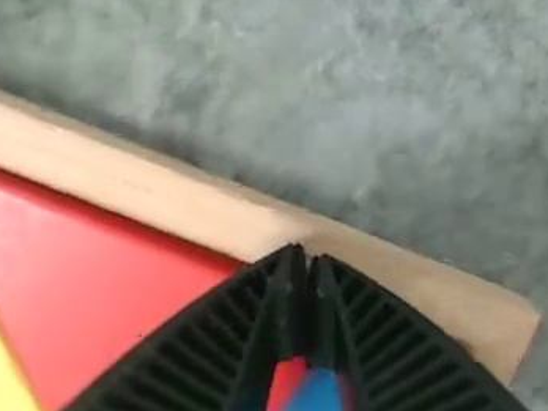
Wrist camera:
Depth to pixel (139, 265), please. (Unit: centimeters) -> 12.7 centimeters
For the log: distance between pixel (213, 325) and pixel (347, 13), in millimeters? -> 57 millimeters
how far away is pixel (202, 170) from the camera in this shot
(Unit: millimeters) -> 131 millimeters
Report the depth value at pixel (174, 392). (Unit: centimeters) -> 9.5 centimeters
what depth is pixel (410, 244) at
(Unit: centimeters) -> 13.2 centimeters
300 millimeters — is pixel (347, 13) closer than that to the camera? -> yep
